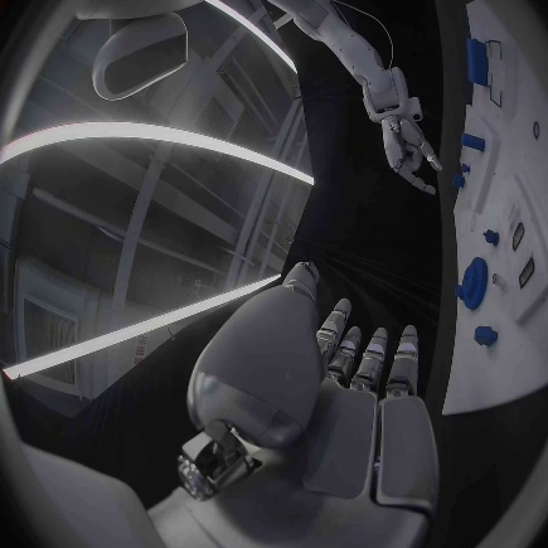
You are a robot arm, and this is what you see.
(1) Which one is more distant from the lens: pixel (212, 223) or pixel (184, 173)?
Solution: pixel (212, 223)
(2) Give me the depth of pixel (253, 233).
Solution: about 8.6 ft
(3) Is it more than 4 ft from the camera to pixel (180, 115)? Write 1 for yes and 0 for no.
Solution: 1
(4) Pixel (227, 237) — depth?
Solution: about 7.9 ft
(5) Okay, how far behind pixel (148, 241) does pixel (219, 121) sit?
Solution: about 0.9 ft
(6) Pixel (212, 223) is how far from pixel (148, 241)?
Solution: about 2.8 ft
